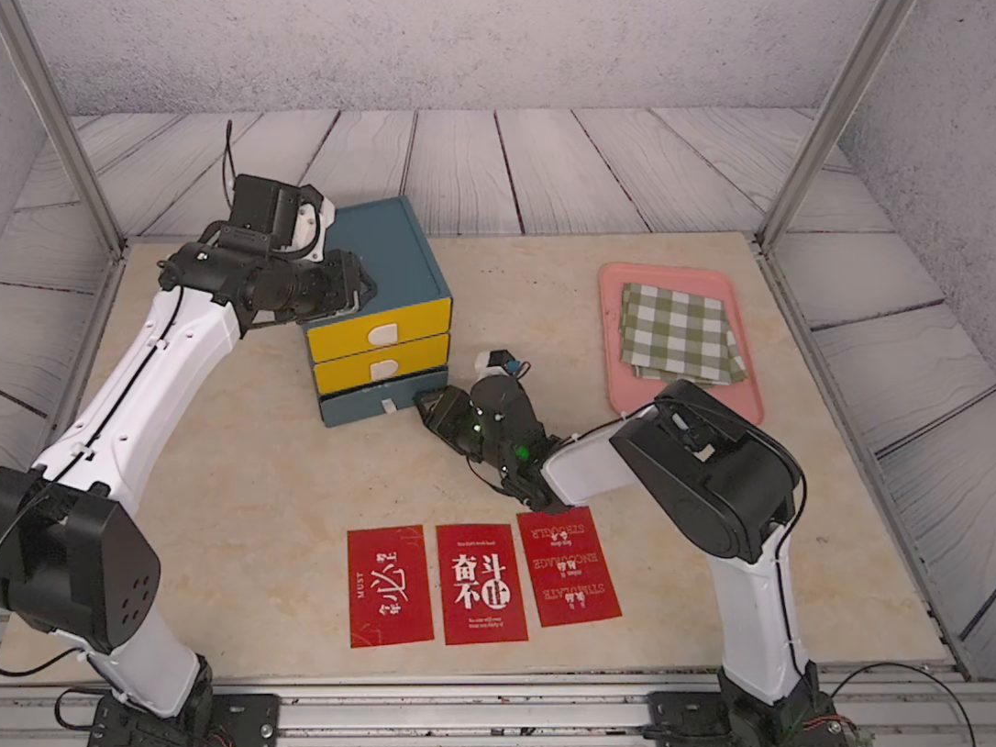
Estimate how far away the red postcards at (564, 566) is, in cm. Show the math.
Edge pixels: (527, 575), (602, 556)
Physical span ≈ 10.0 cm
Span in pixels = √((602 − 527)² + (575 − 556)²) = 77 px
Focal length ≈ 690 px
Depth = focal length × physical span / span in pixels = 690 × 10.0 / 77 = 89.6 cm
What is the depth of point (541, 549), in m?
0.881
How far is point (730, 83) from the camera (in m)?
1.043
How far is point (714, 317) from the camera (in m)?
1.106
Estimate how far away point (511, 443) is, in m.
0.791
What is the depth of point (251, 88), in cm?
105.0
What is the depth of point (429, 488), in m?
0.935
